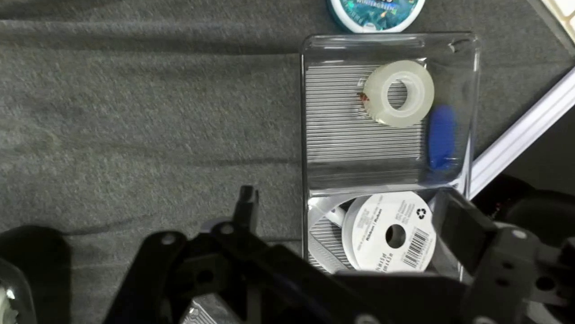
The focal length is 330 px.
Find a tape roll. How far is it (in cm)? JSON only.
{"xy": [406, 71], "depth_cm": 28.1}
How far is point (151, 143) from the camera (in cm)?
28.4
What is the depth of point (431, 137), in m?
0.312
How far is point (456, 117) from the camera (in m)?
0.308
